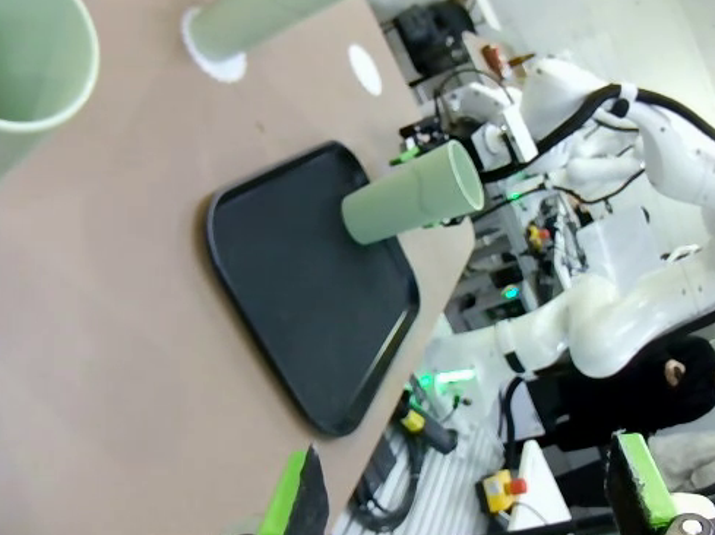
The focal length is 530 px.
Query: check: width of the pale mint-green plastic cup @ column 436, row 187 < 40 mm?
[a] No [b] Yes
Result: a
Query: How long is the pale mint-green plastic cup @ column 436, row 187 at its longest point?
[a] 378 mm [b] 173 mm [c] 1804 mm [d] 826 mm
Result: b
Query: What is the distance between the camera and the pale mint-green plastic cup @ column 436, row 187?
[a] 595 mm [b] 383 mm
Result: a
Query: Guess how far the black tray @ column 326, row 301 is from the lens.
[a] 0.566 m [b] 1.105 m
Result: a
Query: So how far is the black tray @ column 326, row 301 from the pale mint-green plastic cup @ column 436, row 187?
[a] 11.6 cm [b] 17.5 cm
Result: b
